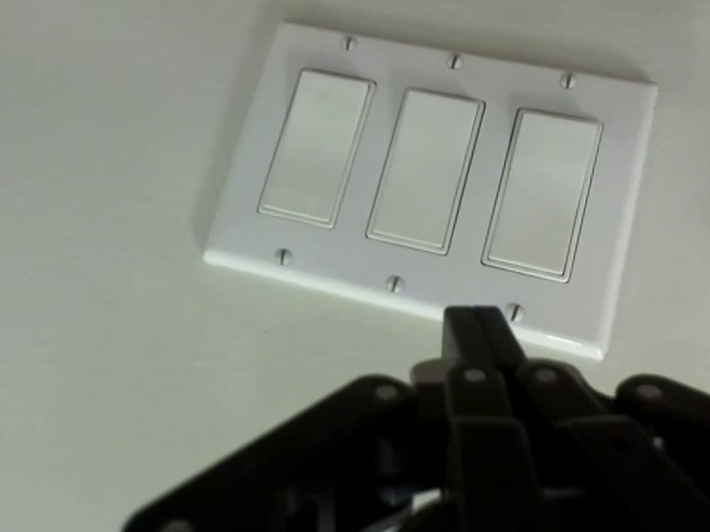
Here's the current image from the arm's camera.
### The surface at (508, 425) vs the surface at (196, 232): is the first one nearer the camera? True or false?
True

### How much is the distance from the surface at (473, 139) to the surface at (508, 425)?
Taking depth into account, the surface at (473, 139) and the surface at (508, 425) are 17.5 cm apart.

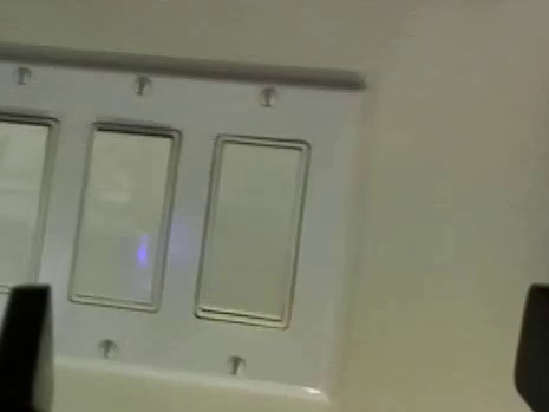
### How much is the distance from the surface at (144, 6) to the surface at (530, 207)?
Taking depth into account, the surface at (144, 6) and the surface at (530, 207) are 15.8 cm apart.

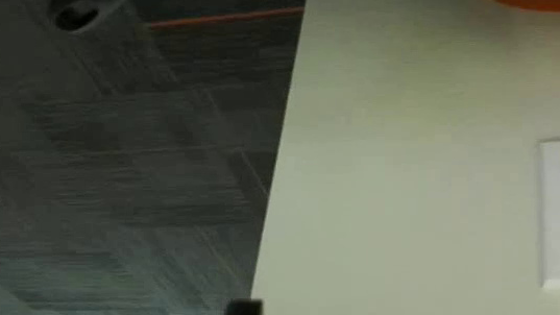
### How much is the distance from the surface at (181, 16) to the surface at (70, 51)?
Taking depth into account, the surface at (181, 16) and the surface at (70, 51) are 34.7 cm apart.

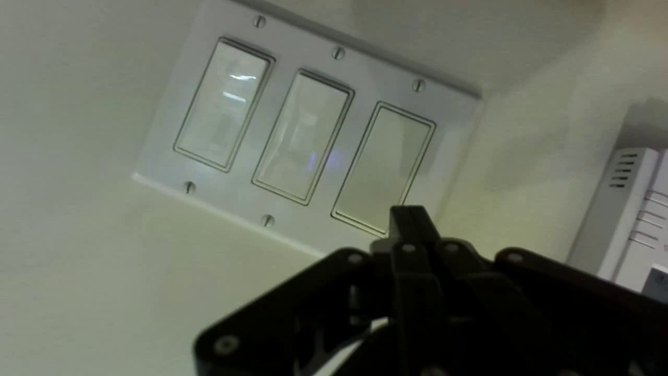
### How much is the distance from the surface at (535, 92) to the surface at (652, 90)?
Taking depth into account, the surface at (535, 92) and the surface at (652, 90) are 6.3 cm apart.

